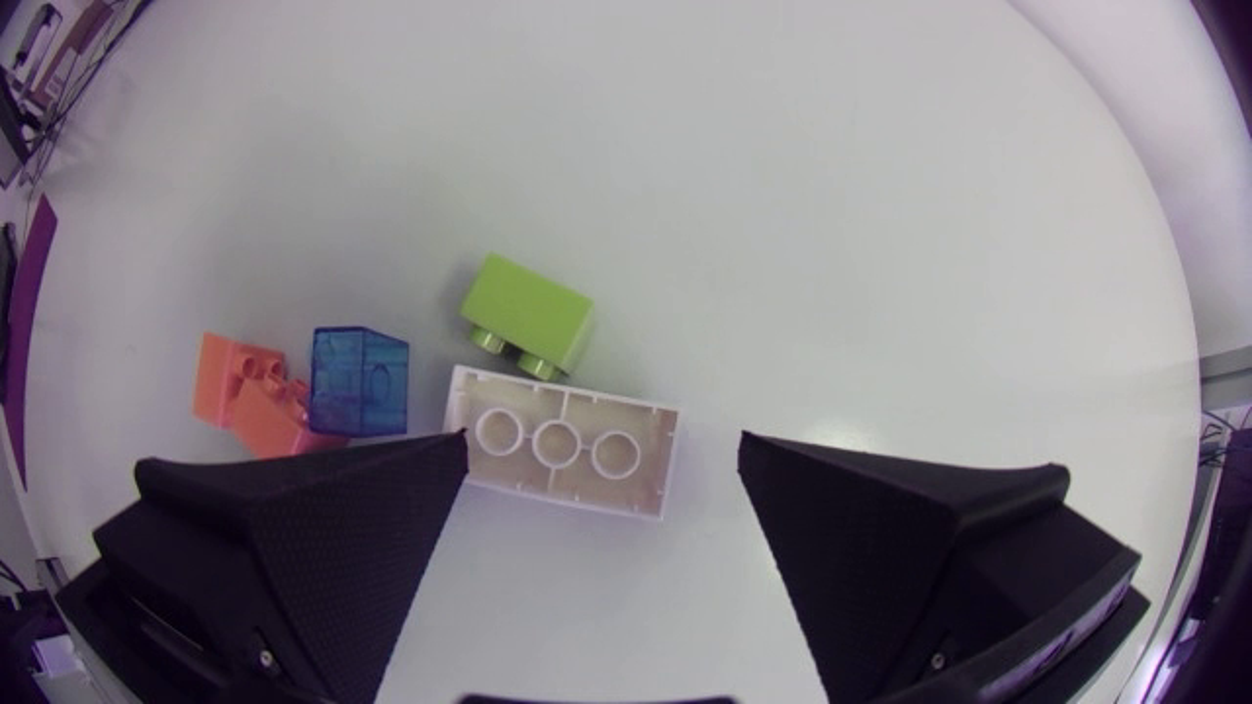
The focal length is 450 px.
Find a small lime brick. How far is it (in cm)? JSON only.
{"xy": [529, 315], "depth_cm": 11.0}
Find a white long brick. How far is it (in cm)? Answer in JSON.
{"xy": [568, 440], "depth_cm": 11.7}
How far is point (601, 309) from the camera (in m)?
0.143
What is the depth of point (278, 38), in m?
0.172
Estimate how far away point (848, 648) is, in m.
0.056
